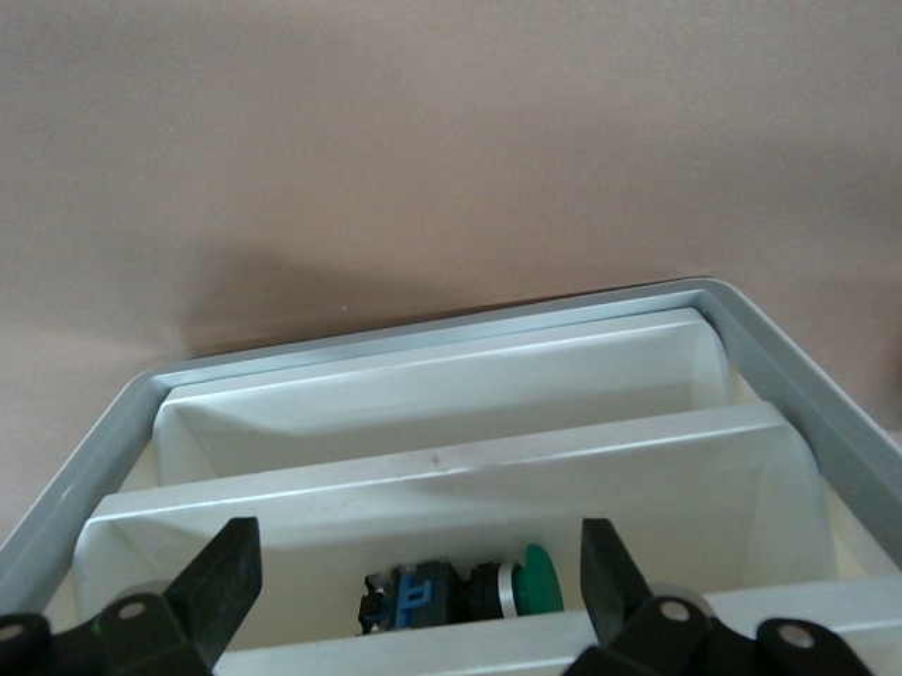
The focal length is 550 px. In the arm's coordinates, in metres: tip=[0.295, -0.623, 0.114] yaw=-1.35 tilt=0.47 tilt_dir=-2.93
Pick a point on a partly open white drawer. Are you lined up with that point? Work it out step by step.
Partly open white drawer: pixel (451, 479)
Where the gripper would land: (421, 550)
Error right in the picture ≈ 0.009 m
Error up in the picture ≈ -0.002 m
Picture right, in the arm's axes = (cos(yaw), sin(yaw)) = (cos(-1.35), sin(-1.35)) = (0.219, -0.976)
Picture up, in the arm's axes = (-sin(yaw), cos(yaw)) = (0.976, 0.219)
Move = error right × picture right + error up × picture up = 0.009 × (0.219, -0.976) + (-0.002) × (0.976, 0.219) = (0.000, -0.009) m
Goal = tip + move = (0.295, -0.623) + (0.000, -0.009) = (0.295, -0.632) m
Length of the move = √(0.000² + (-0.009)²) = 0.009 m
Lined up (within 0.02 m)? 0.009 < 0.02, so yes
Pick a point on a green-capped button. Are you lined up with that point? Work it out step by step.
Green-capped button: pixel (465, 589)
Where the gripper would land: (421, 550)
Error right in the picture ≈ 0.013 m
Error up in the picture ≈ -0.057 m
Picture right, in the arm's axes = (cos(yaw), sin(yaw)) = (cos(-1.35), sin(-1.35)) = (0.219, -0.976)
Picture up, in the arm's axes = (-sin(yaw), cos(yaw)) = (0.976, 0.219)
Move = error right × picture right + error up × picture up = 0.013 × (0.219, -0.976) + (-0.057) × (0.976, 0.219) = (-0.053, -0.025) m
Goal = tip + move = (0.295, -0.623) + (-0.053, -0.025) = (0.242, -0.648) m
Length of the move = √((-0.053)² + (-0.025)²) = 0.059 m
Lined up (within 0.02 m)? 0.059 ≥ 0.02, so no
